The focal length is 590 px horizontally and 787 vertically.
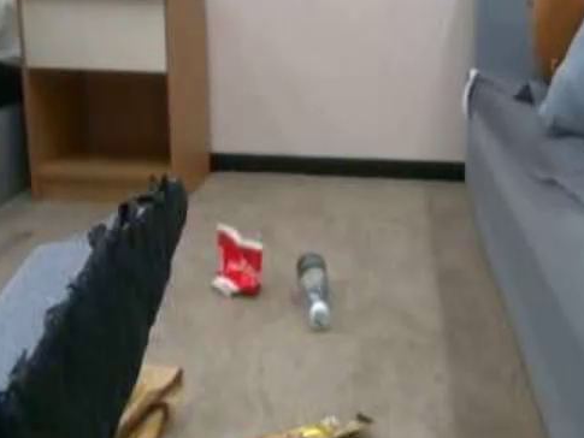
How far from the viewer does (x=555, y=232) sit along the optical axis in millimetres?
623

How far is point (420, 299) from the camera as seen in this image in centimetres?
116.1

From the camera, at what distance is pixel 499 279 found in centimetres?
108.7

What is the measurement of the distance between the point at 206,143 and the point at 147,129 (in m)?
0.186

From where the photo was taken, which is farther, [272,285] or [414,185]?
[414,185]

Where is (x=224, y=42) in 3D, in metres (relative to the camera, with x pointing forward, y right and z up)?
(1.891, -0.205, 0.419)

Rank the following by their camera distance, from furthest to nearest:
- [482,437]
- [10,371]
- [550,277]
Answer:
[482,437]
[550,277]
[10,371]

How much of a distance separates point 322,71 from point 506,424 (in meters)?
1.205

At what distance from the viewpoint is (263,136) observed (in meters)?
1.923

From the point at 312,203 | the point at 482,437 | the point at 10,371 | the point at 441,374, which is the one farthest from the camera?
the point at 312,203

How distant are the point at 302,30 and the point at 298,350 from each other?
3.387 feet

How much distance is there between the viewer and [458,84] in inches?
70.39

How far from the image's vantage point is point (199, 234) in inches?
58.09

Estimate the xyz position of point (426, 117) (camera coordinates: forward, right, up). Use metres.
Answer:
(1.824, 0.432, 0.244)

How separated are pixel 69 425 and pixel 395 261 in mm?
1260

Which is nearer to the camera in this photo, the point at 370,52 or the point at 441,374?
the point at 441,374

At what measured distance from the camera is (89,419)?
89 mm

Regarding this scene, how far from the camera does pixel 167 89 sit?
159.5 centimetres

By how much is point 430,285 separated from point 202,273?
482mm

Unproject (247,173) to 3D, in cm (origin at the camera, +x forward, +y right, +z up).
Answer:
(192.7, -13.6, 11.0)

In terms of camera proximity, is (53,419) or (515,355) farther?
(515,355)

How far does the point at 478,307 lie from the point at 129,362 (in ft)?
3.617

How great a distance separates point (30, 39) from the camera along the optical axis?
1.612 metres
